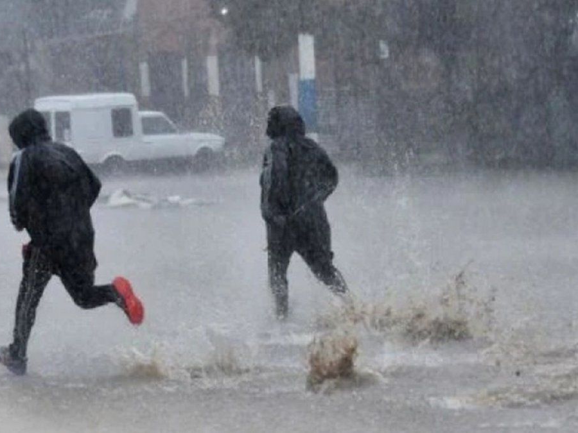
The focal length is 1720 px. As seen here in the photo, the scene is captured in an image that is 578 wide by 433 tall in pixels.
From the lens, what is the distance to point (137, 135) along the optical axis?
4152 cm

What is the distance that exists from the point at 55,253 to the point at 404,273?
575 cm

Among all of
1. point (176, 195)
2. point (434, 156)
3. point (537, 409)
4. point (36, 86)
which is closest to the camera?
point (537, 409)

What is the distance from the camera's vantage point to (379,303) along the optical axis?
435 inches

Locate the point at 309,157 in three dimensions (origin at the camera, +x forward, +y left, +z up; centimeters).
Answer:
(1149, -14, 39)

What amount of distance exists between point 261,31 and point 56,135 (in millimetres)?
5382

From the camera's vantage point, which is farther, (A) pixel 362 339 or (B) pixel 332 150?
(B) pixel 332 150

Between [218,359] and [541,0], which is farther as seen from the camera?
[541,0]

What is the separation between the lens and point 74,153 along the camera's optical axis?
387 inches

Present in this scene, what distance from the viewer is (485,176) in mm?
31786

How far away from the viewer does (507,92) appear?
36.1 metres

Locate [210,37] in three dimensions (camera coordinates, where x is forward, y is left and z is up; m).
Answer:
(52.44, 2.39, 5.45)

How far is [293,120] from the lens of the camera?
11.5 metres

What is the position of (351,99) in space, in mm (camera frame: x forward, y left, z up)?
(41586, -1509, 2832)

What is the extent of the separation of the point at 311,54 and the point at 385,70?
837 cm

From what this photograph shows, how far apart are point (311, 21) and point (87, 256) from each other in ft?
96.3

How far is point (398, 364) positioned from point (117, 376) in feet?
5.06

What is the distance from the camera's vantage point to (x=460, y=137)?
37835 millimetres

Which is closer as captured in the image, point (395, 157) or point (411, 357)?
point (411, 357)

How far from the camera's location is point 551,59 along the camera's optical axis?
35.6m

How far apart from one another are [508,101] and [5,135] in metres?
18.6

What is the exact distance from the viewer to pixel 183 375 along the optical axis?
922cm

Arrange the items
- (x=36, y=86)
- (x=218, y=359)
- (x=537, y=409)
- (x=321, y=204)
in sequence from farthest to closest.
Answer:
1. (x=36, y=86)
2. (x=321, y=204)
3. (x=218, y=359)
4. (x=537, y=409)
